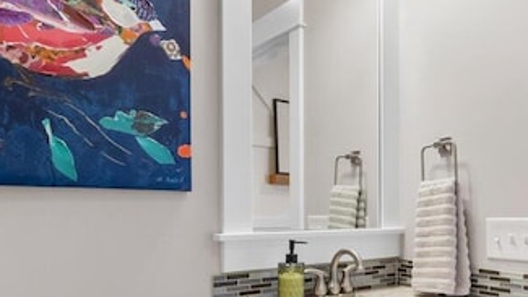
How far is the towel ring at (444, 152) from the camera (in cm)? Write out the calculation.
Endpoints: (452, 137), (421, 181)
True size ≈ 17.9 cm
Size in pixels = √((452 - 421)² + (181 - 137)²) = 54 px
Focal length ≈ 500 px
Depth = focal length · true size / size in pixels = 500 · 17.9 / 54 = 165.7 cm
